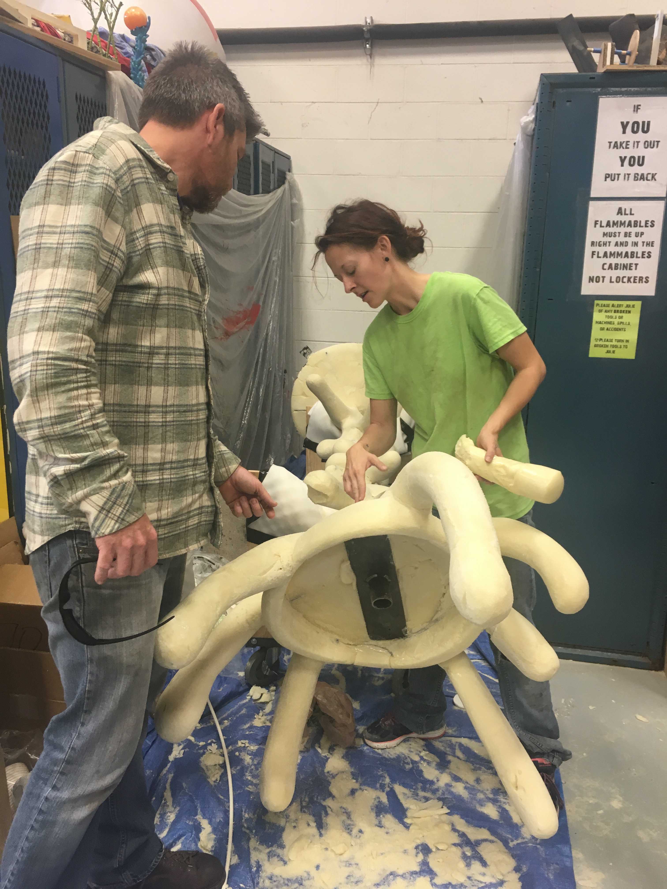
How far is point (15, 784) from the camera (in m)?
1.415
